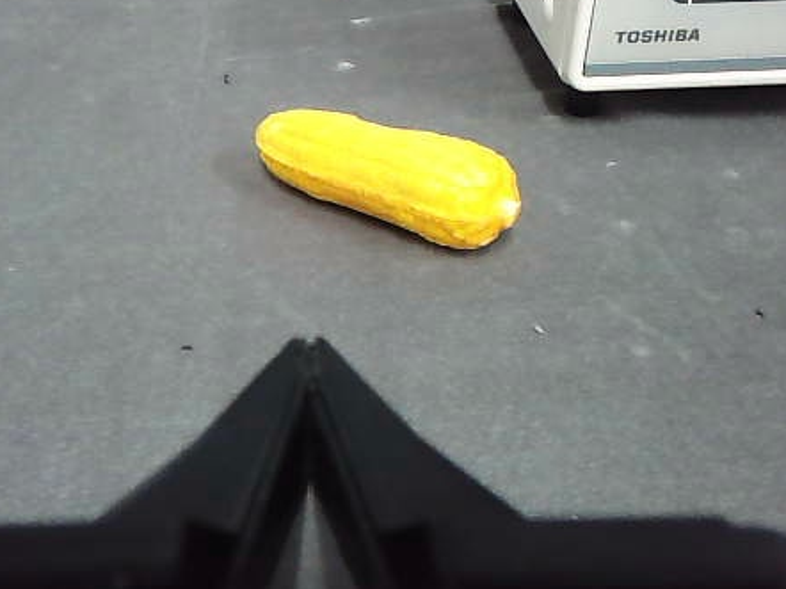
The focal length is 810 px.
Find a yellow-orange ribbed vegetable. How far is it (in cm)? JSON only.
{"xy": [445, 187], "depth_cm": 32.8}
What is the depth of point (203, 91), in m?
0.501
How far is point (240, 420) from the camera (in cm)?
10.0
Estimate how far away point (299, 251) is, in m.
0.356
